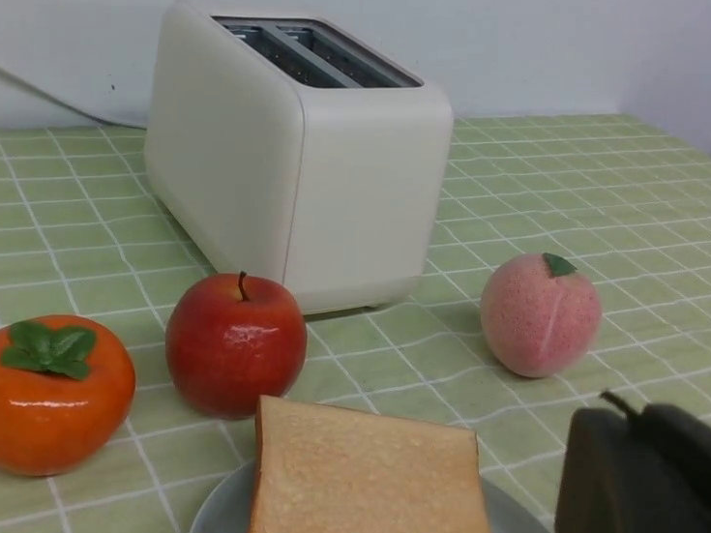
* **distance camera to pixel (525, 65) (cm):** 106.5
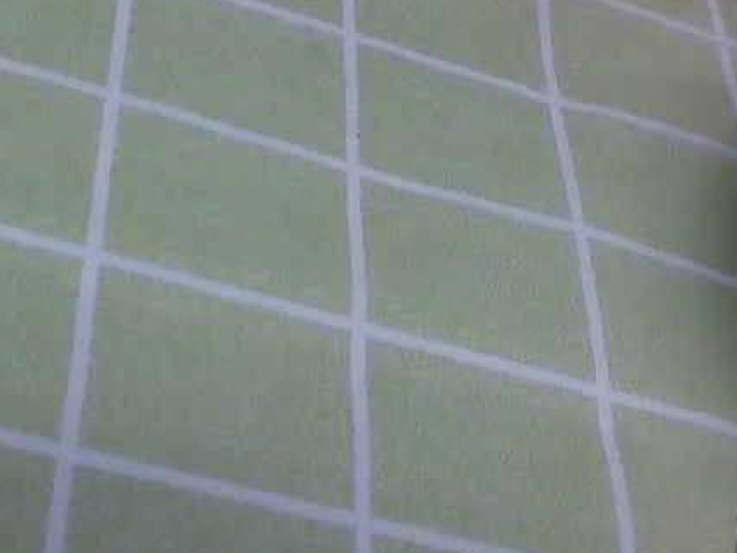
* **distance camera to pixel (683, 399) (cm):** 28.5
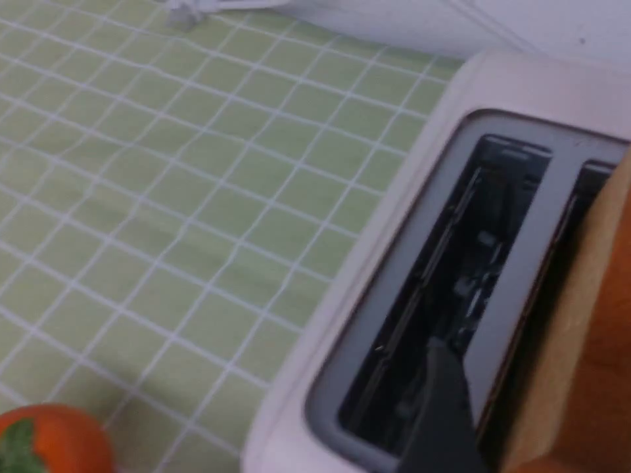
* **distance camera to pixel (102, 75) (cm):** 59.0
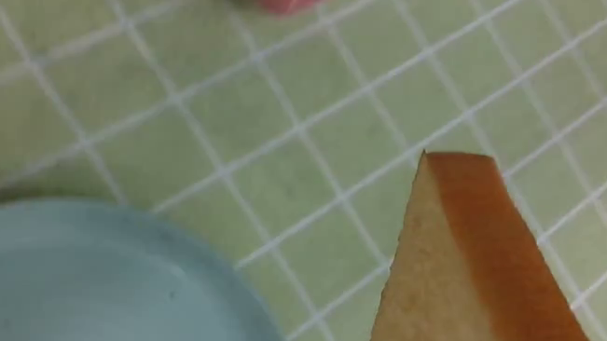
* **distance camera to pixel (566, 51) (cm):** 50.0
